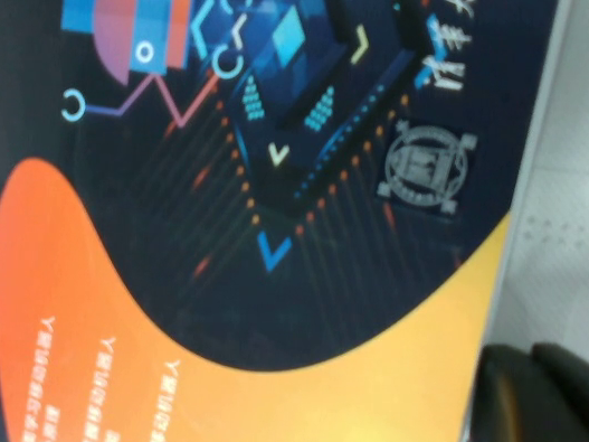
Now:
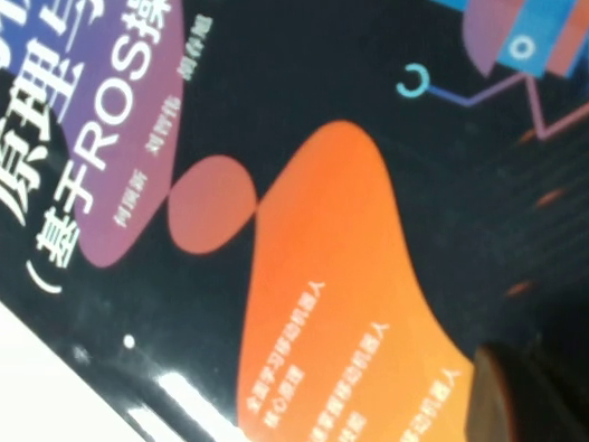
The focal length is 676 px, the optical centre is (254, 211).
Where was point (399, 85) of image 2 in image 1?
[64, 112]
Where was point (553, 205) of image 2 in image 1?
[206, 182]
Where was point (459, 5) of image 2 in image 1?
[88, 28]
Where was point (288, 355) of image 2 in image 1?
[42, 397]
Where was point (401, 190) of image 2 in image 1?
[91, 208]
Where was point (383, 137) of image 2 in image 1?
[64, 163]
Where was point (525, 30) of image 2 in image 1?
[143, 36]
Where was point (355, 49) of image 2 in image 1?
[21, 91]
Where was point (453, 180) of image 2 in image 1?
[128, 185]
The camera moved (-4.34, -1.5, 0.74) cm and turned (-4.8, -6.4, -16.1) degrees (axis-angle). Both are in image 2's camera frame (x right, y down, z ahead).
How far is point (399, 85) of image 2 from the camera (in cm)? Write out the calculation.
In image 1: (64, 112)
Lens distortion: small
Corrected for the turn = (64, 112) rotated by (4.8, 6.4, 16.1) degrees = (182, 18)
Parallax in x = 182 - 399 = -217 px
Pixels from centre = 182 - 254 = -72 px
Depth = (focal length * move right - pixels from centre * move ahead) / parallax = (676 * (-4.34) - (-72) * 0.74) / (-217) = (-2933.84 - (-53.28)) / (-217) = -2880.56 / (-217) = 13.3 cm
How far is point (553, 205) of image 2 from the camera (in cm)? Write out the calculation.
In image 1: (206, 182)
Lens distortion: small
Corrected for the turn = (206, 182) rotated by (4.8, 6.4, 16.1) degrees = (299, 124)
Parallax in x = 299 - 553 = -254 px
Pixels from centre = 299 - 254 = 45 px
Depth = (focal length * move right - pixels from centre * move ahead) / parallax = (676 * (-4.34) - 45 * 0.74) / (-254) = (-2933.84 - 33.3) / (-254) = -2967.14 / (-254) = 11.7 cm
